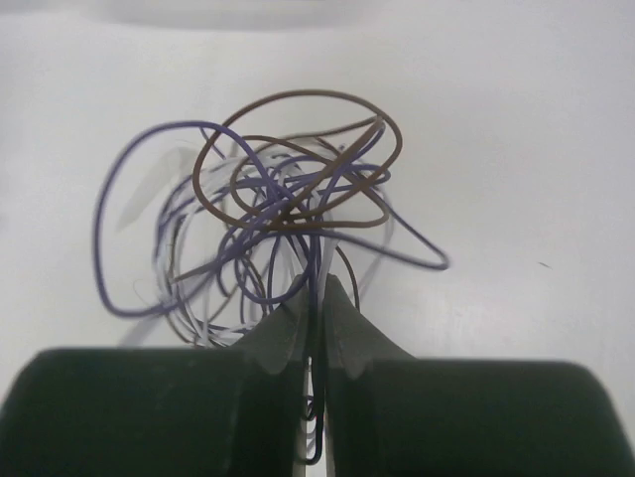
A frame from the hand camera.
how far away is the surface at (52, 71) from the camera in this shot
(Unit: mm) Return JSON. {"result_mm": 365}
is the surface at (389, 358) more distant from the lens than the surface at (466, 194)
Return JSON. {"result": false}
How far back from the lens is the surface at (143, 29)? (Unit: mm) Return JSON. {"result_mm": 359}
the depth at the surface at (460, 295)? (Unit: mm) Return JSON. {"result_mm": 282}
Let me know the depth of the surface at (318, 83). (Unit: mm) Return JSON. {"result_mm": 325}
I need the actual distance from the surface at (597, 146) to the surface at (143, 29), not the on-screen one. (Unit: mm) Return JSON. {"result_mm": 400}
